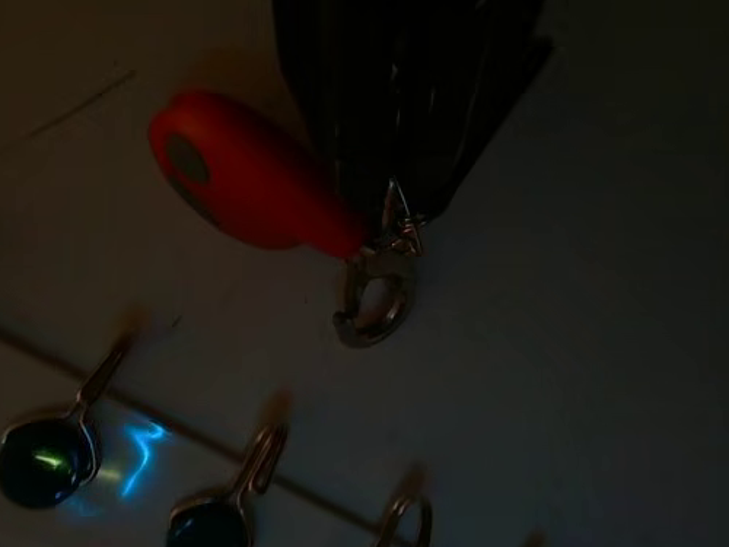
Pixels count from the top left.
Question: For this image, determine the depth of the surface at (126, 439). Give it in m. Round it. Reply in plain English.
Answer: The surface at (126, 439) is at a depth of 0.12 m.

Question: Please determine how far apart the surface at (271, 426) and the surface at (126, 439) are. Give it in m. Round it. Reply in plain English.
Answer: The real-world distance between the surface at (271, 426) and the surface at (126, 439) is approximately 0.03 m.

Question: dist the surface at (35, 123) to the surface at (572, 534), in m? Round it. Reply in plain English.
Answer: The surface at (35, 123) and the surface at (572, 534) sit about 0.16 m from each other.

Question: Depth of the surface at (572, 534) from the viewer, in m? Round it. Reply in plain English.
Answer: The surface at (572, 534) sits 0.15 m from the camera.

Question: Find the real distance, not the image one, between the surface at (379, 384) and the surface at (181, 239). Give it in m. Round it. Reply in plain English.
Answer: A string stretched from the surface at (379, 384) to the surface at (181, 239) would measure 0.05 m.

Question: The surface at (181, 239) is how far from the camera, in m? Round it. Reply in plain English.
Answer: In camera coordinates, the surface at (181, 239) has a depth of 0.12 m.

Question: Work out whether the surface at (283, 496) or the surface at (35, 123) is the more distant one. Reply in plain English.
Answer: Of the surface at (283, 496) and the surface at (35, 123), the one with the larger depth is the surface at (283, 496).

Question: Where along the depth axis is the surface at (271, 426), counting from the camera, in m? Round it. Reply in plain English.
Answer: The estimated depth of the surface at (271, 426) from the camera is 0.13 m.

